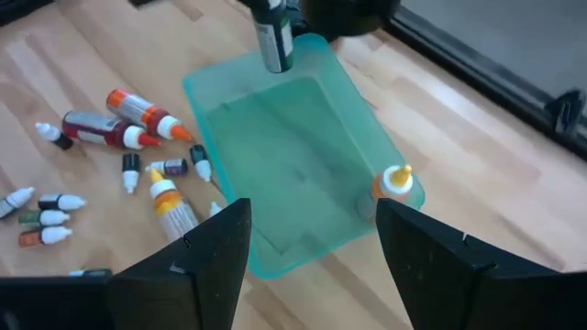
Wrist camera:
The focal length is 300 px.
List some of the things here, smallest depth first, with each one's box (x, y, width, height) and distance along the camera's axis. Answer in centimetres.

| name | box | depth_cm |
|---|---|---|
| clear bottle yellow cap | [390, 164, 23, 23] | 26.0 |
| orange glue bottle | [357, 164, 57, 56] | 26.4 |
| orange glue bottle | [150, 169, 49, 73] | 31.4 |
| small orange bottle | [18, 226, 54, 22] | 31.8 |
| small green bottle | [18, 210, 52, 17] | 32.7 |
| clear bottle yellow cap | [150, 169, 27, 30] | 33.3 |
| small purple bottle | [146, 159, 42, 17] | 35.5 |
| dark red bottle | [62, 111, 99, 38] | 35.8 |
| small black dropper bottle | [122, 153, 18, 41] | 36.0 |
| orange glue bottle | [106, 89, 86, 52] | 36.7 |
| teal plastic tray | [183, 35, 221, 244] | 39.0 |

